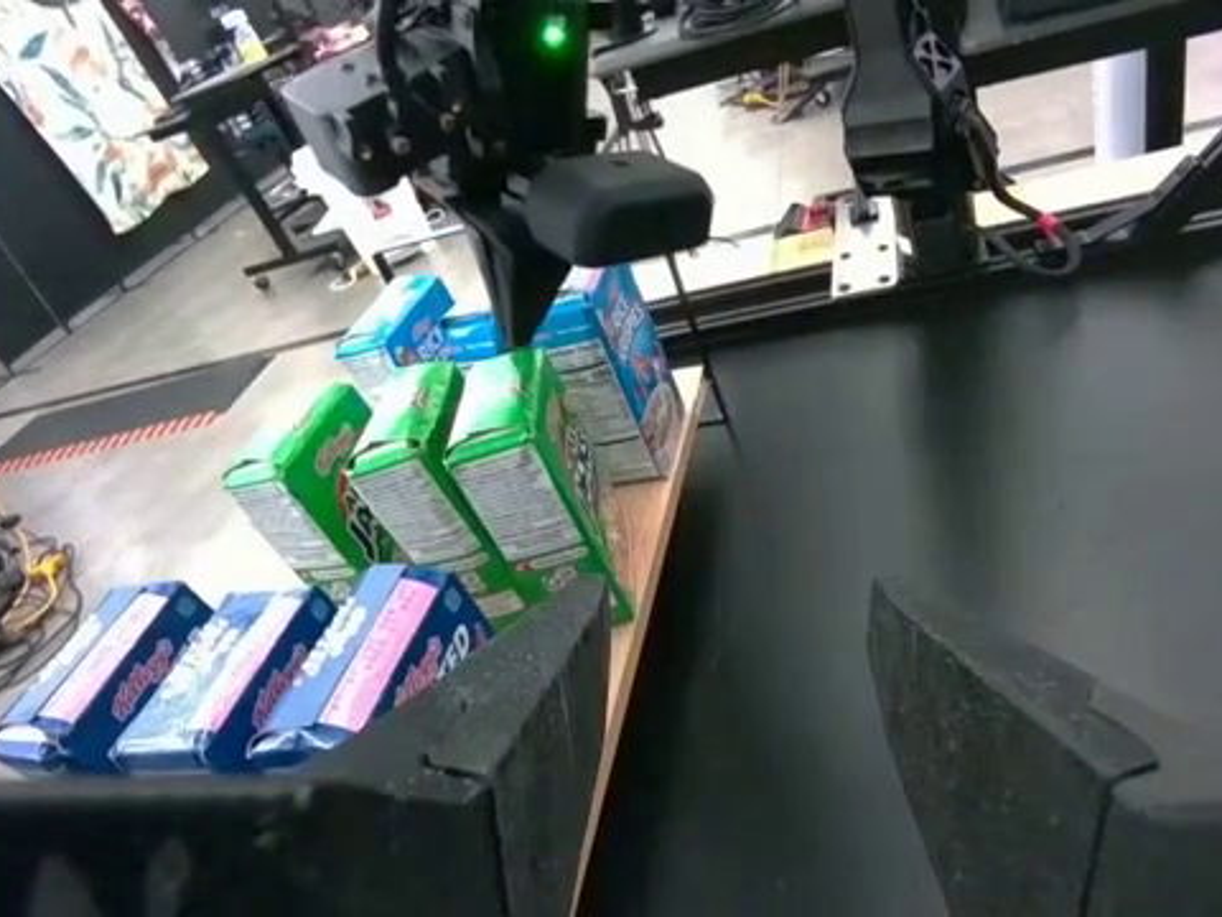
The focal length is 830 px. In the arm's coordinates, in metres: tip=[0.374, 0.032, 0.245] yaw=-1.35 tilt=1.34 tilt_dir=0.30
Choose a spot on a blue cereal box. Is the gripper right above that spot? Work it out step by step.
Blue cereal box: at (192, 729)
Where the gripper would land: below the picture
Offset right in the picture ≈ -0.192 m
Offset up in the picture ≈ 0.085 m
Picture right, in the arm's axes = (cos(yaw), sin(yaw)) = (cos(-1.35), sin(-1.35)) = (0.219, -0.976)
Picture up, in the arm's axes = (-sin(yaw), cos(yaw)) = (0.976, 0.219)
Move = offset right × picture right + offset up × picture up = -0.192 × (0.219, -0.976) + 0.085 × (0.976, 0.219) = (0.041, 0.206) m
Goal = tip + move = (0.374, 0.032) + (0.041, 0.206) = (0.415, 0.238) m
Distance to move = √(0.041² + 0.206²) = 0.210 m
Lined up (within 0.02 m)? 0.210 ≥ 0.02, so no
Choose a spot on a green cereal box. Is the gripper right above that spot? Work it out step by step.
Green cereal box: at (520, 459)
Where the gripper would land: below the picture
Offset right in the picture ≈ -0.100 m
Offset up in the picture ≈ 0.198 m
Picture right, in the arm's axes = (cos(yaw), sin(yaw)) = (cos(-1.35), sin(-1.35)) = (0.219, -0.976)
Picture up, in the arm's axes = (-sin(yaw), cos(yaw)) = (0.976, 0.219)
Move = offset right × picture right + offset up × picture up = -0.100 × (0.219, -0.976) + 0.198 × (0.976, 0.219) = (0.171, 0.141) m
Goal = tip + move = (0.374, 0.032) + (0.171, 0.141) = (0.545, 0.173) m
Distance to move = √(0.171² + 0.141²) = 0.222 m
Lined up (within 0.02 m)? 0.222 ≥ 0.02, so no
